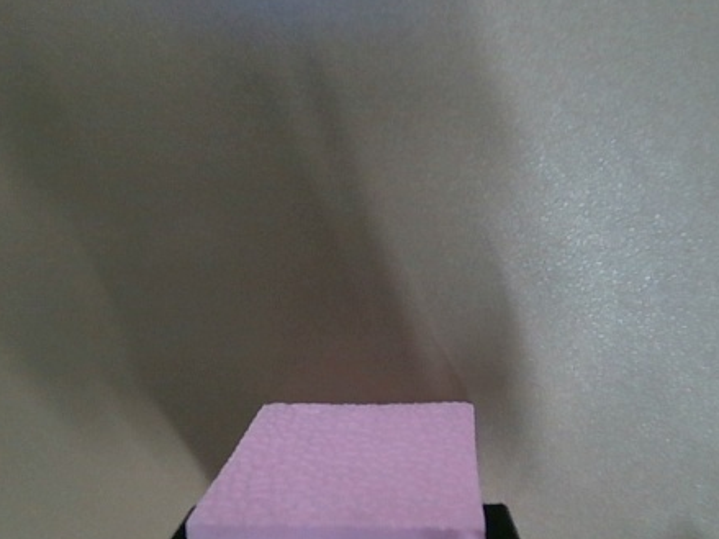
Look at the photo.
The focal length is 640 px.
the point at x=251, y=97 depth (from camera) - 6.3 inches.
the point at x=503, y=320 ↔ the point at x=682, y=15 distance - 3.3 inches.
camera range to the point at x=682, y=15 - 5.7 inches.
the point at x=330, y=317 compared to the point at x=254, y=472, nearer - The point at x=254, y=472.
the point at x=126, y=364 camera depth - 7.1 inches.
